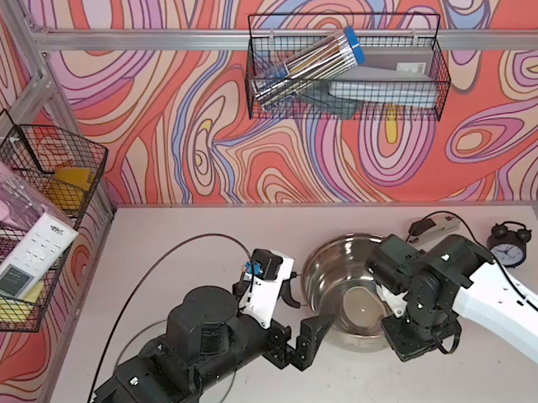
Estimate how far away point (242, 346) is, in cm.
55.1
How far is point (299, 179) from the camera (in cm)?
121.0
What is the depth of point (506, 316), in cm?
50.0
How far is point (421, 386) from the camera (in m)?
0.913
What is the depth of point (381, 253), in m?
0.627
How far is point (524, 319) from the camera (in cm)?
49.3
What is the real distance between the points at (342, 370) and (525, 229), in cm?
52.3
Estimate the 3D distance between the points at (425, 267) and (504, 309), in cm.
9.6
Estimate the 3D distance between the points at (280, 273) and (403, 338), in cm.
23.3
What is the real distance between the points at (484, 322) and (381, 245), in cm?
17.0
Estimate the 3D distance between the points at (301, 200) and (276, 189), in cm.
7.7
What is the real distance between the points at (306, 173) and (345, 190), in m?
0.120
